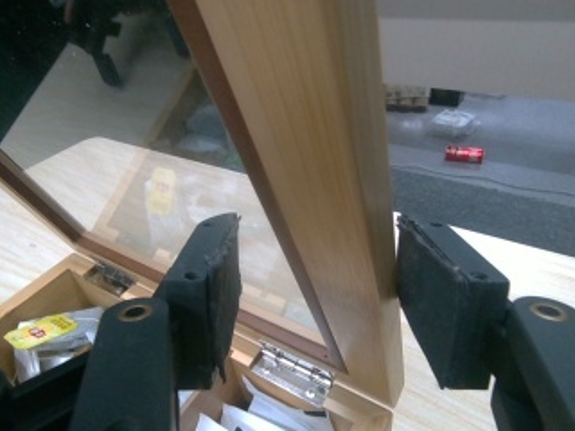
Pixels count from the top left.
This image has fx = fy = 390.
Operator: Give the 3D distance separating the spot at 548,209 and the metal hinge seen at 290,372. [centimetres] No need to be exact.
Robot: ~141 cm
Operator: Give the 3D distance separating the spot at 6,361 and the spot at 47,200. [centimetres] No need to be exact.
Robot: ~10 cm
Operator: Give the 3D distance separating the spot at 414,52 and the spot at 547,31. [centimetres] No need to be exact.
Robot: ~39 cm
Operator: Give the 3D distance separating the spot at 126,327 and the spot at 442,340. [centimetres] No need to be exact.
Robot: ~6 cm
